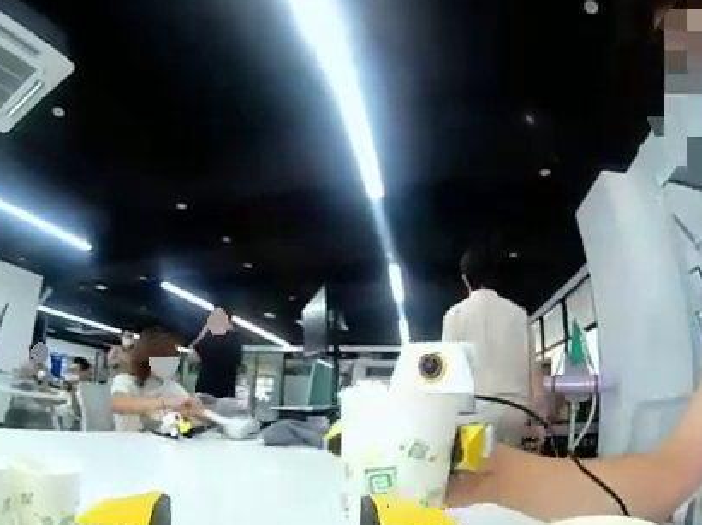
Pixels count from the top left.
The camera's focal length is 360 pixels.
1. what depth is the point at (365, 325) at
602 cm
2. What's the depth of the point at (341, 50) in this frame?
167 cm
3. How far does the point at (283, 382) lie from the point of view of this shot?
569 cm
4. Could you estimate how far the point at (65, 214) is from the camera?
293 cm
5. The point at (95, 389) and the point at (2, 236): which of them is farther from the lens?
the point at (2, 236)
